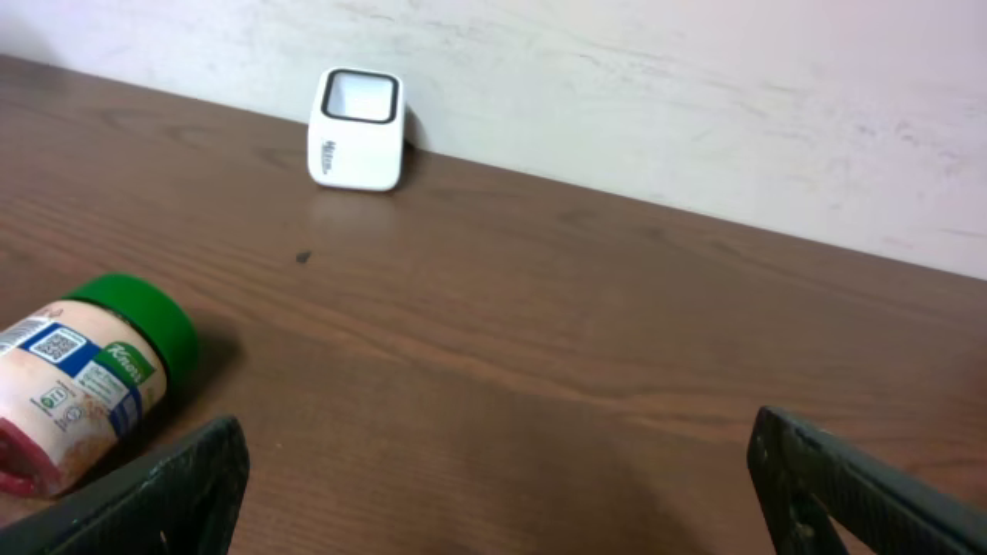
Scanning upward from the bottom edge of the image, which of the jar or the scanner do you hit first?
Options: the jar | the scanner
the jar
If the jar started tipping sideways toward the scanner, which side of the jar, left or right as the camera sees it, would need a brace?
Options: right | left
right
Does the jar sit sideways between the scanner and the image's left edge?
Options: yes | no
yes
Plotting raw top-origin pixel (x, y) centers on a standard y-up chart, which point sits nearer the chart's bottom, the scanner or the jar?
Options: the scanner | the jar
the scanner
